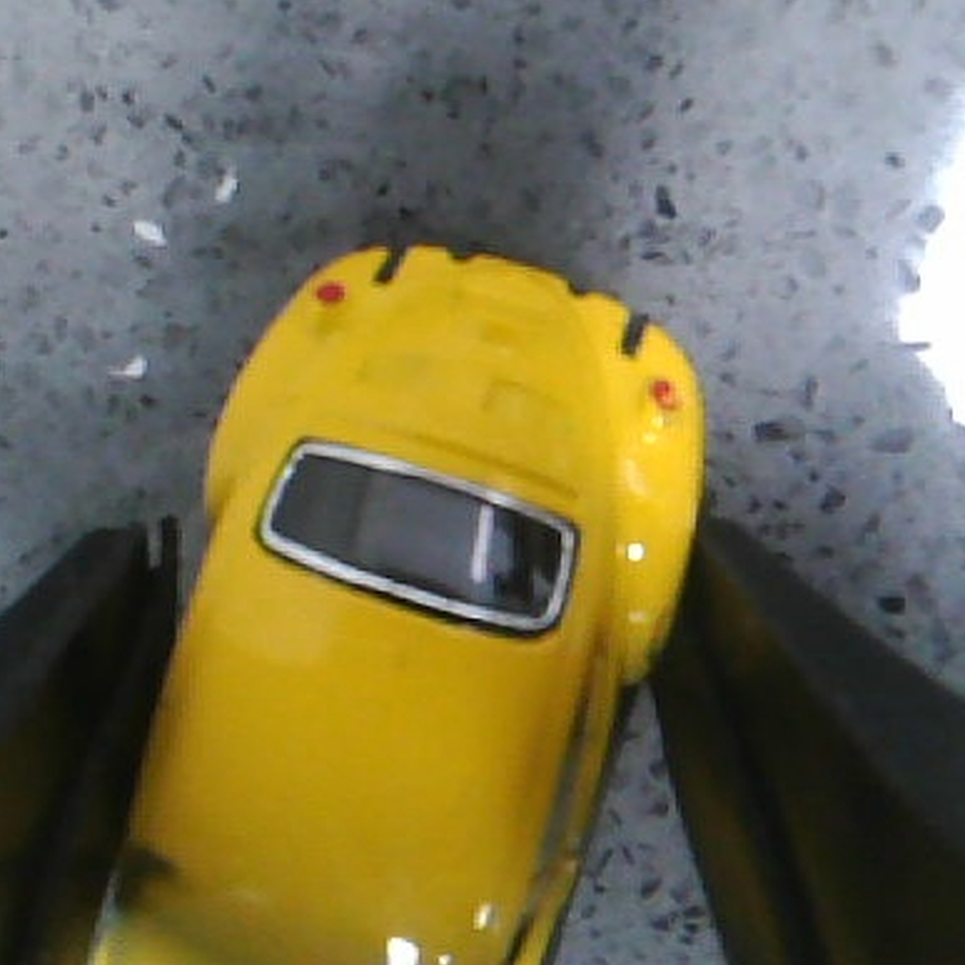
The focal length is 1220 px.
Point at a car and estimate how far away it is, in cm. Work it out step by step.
Position in the image: (460, 442)
Edge pixels: (193, 592), (625, 692)
Size in the image = sqrt((625 - 193)^2 + (692 - 592)^2) = 443 px
Physical size ≈ 3.9 cm
Distance from the camera = focal length * physical size / size in the image = 1220 * 3.9 / 443 = 10.7 cm
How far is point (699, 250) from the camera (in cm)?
12.3
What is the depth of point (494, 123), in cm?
12.5
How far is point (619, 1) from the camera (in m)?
0.121
